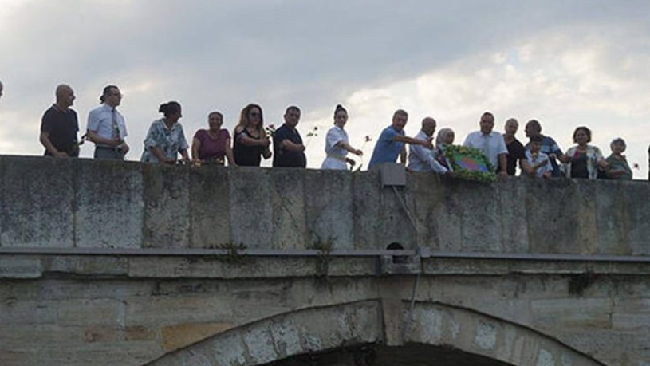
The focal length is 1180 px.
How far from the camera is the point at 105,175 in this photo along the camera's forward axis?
8.44 metres

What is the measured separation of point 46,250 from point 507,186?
4.09 meters

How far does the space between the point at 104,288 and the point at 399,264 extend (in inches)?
95.5

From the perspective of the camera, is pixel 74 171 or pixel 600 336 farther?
pixel 600 336

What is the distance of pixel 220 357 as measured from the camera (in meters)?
8.68

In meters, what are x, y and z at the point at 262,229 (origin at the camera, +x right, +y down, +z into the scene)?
(-0.48, 0.35, 9.05)

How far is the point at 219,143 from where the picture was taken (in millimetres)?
9522

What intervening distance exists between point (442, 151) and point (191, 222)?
2497 mm

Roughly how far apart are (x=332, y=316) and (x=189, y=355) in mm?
1247

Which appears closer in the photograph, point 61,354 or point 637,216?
point 61,354

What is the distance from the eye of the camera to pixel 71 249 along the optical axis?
8224mm

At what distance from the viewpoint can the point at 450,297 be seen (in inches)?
385

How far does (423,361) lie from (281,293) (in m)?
3.08

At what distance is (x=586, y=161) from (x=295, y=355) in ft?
12.5

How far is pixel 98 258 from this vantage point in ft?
27.3

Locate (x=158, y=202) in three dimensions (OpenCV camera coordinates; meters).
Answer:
(-1.22, 0.15, 8.66)

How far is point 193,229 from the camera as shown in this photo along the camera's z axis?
28.8 ft

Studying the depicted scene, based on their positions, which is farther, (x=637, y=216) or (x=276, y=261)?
(x=637, y=216)

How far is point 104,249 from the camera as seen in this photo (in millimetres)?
8335

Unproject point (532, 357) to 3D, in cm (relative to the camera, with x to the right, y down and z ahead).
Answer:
(178, 150, 1017)

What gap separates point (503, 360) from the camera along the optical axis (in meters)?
9.97
